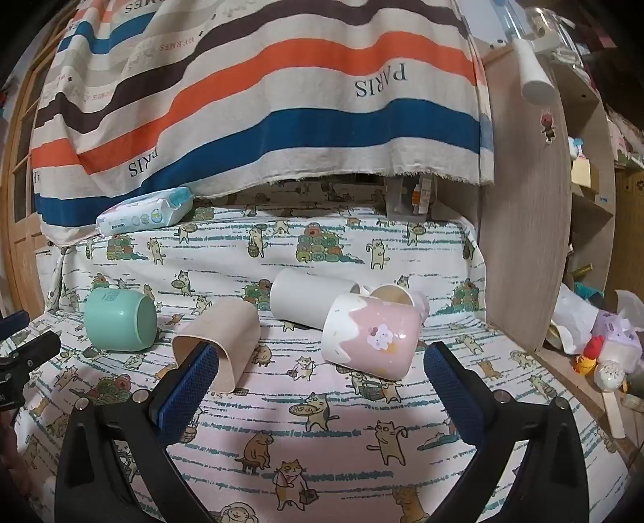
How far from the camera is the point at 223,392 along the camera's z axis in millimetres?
220

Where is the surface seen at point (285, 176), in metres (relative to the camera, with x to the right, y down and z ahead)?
(-0.053, -0.138, 0.337)

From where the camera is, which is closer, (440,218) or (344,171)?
(344,171)

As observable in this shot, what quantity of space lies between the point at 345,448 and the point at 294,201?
0.46 meters

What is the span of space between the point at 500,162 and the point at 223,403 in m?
0.53

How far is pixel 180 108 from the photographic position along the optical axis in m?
0.35

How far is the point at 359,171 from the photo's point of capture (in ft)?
1.30

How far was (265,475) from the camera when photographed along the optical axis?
134 millimetres

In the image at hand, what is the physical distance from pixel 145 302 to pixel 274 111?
0.33m

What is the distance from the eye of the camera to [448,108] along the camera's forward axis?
282 millimetres

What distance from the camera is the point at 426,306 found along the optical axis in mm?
401

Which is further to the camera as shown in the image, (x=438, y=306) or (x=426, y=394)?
(x=438, y=306)

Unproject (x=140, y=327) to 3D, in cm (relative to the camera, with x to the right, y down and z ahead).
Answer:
(-23.1, 7.2, 24.8)

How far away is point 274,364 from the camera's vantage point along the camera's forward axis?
0.905 feet

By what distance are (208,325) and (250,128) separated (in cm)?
32.4

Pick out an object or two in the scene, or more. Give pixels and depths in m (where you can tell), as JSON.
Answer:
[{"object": "white cup", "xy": [306, 299], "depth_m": 0.330}, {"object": "beige cup", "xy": [219, 344]}, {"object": "mint green cup", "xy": [120, 318], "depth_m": 0.228}, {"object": "wooden panel", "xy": [527, 225], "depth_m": 0.276}]

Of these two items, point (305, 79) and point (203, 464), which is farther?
point (305, 79)

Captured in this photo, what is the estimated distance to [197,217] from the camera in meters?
0.46
